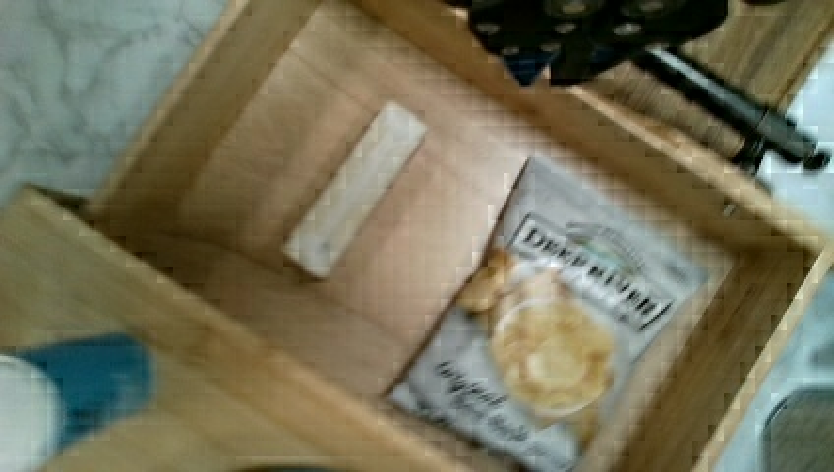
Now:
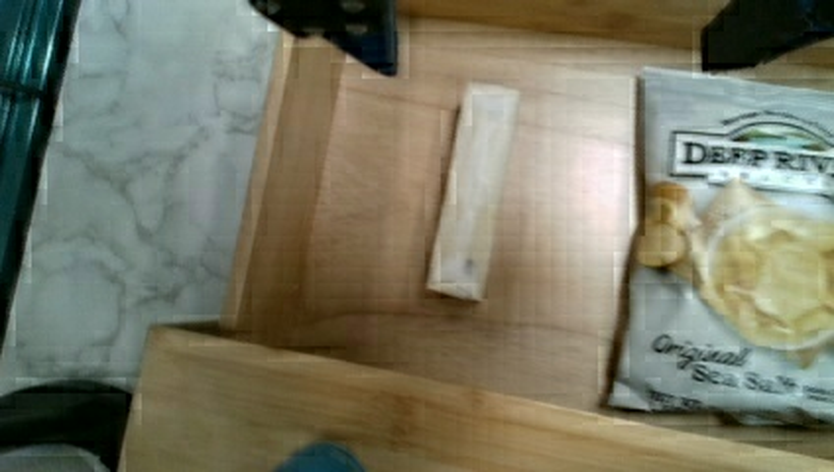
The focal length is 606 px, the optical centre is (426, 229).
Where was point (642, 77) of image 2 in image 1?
[530, 160]
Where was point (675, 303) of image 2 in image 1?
[468, 342]
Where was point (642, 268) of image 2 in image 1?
[457, 306]
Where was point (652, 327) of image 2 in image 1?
[445, 352]
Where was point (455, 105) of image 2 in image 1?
[376, 112]
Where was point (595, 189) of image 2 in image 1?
[456, 230]
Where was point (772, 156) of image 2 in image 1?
[590, 262]
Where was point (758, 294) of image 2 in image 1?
[529, 361]
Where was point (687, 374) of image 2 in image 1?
[453, 398]
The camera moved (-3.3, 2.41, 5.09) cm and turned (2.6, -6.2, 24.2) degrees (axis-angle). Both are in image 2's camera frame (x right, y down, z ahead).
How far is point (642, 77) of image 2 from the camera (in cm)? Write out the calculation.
Same point in image 1: (530, 160)
Lens distortion: small
Corrected for the turn = (530, 160) rotated by (-2.6, 6.2, -24.2) degrees = (564, 135)
Shift in x = 564 - 642 = -78 px
Pixels from centre = 564 - 426 = 138 px
Depth = (focal length * move right - pixels from centre * move ahead) / shift = (606 * (-3.3) - 138 * 5.09) / (-78) = (-1999.8 - 702.42) / (-78) = -2702.22 / (-78) = 34.6 cm
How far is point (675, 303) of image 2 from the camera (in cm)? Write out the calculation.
Same point in image 1: (468, 342)
Lens distortion: small
Corrected for the turn = (468, 342) rotated by (-2.6, 6.2, -24.2) degrees = (583, 330)
Shift in x = 583 - 675 = -92 px
Pixels from centre = 583 - 426 = 157 px
Depth = (focal length * move right - pixels from centre * move ahead) / shift = (606 * (-3.3) - 157 * 5.09) / (-92) = (-1999.8 - 799.13) / (-92) = -2798.93 / (-92) = 30.4 cm
